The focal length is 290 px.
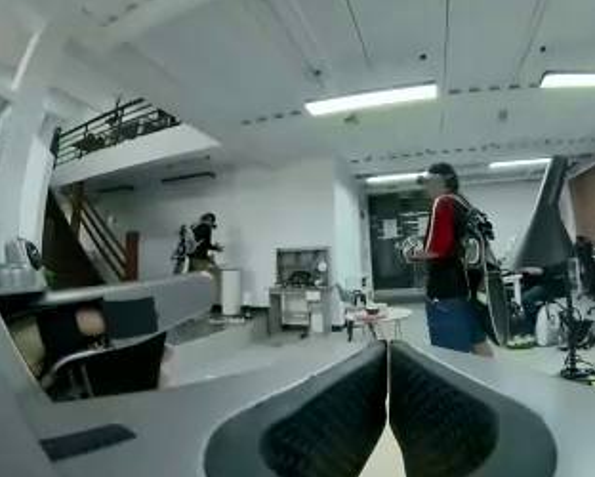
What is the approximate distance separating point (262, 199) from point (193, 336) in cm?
250.8

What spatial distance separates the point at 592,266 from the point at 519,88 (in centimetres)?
288.0

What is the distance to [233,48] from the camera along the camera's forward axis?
7.718ft

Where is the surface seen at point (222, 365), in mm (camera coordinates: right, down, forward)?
(-854, 1358, 3169)

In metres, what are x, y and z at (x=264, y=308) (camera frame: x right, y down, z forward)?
(-0.550, 1.105, 4.768)

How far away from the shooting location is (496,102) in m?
2.669

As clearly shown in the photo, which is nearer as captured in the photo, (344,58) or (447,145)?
(344,58)

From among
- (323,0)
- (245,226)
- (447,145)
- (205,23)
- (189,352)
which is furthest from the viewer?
(245,226)

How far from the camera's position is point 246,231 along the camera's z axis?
5036 millimetres

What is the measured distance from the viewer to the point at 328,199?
4.659 m

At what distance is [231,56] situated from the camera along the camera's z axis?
246.1 centimetres

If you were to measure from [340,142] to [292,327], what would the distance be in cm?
296.1

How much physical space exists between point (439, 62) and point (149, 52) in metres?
2.741

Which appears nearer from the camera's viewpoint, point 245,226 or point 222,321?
point 222,321

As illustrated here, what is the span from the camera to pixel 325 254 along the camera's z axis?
4538 millimetres

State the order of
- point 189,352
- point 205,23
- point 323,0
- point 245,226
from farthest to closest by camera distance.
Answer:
point 245,226
point 189,352
point 205,23
point 323,0

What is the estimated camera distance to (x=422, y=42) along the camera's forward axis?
6.509 ft

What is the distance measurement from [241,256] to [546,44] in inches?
197.69

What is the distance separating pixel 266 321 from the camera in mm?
4409

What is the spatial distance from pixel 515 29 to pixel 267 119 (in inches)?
119.76

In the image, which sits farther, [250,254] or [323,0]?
[250,254]

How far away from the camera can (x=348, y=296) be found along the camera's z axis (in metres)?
3.891

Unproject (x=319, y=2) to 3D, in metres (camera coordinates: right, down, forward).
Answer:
(0.050, -1.699, 1.744)
